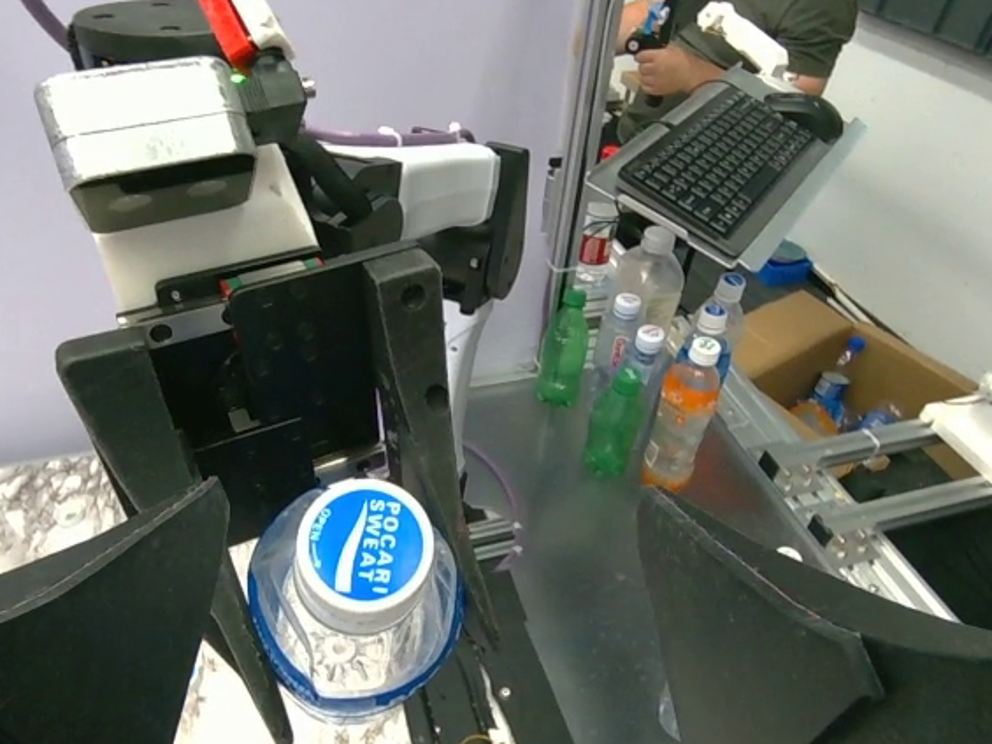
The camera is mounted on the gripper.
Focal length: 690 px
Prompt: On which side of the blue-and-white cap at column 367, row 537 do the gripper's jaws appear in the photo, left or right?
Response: Right.

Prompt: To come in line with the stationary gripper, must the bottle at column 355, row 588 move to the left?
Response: No.

